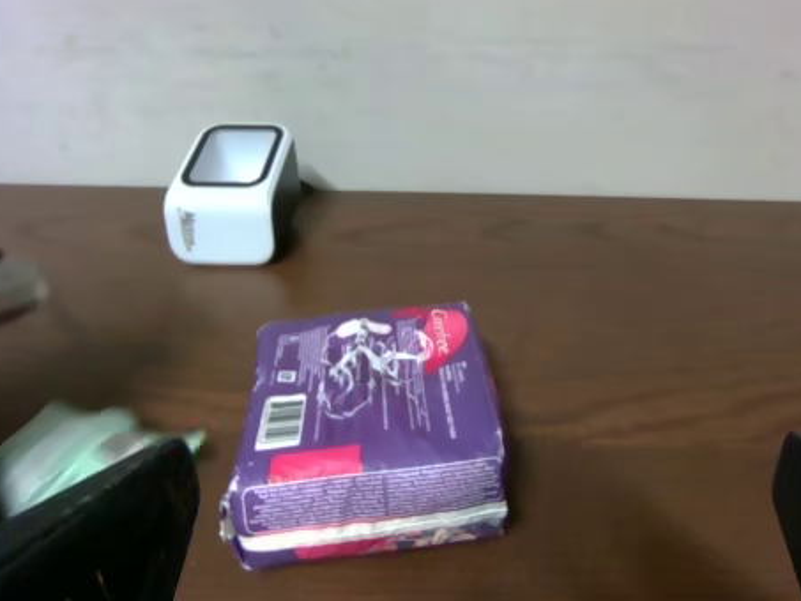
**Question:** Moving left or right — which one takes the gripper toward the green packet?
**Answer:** Left

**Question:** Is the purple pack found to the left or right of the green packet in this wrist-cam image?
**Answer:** Right

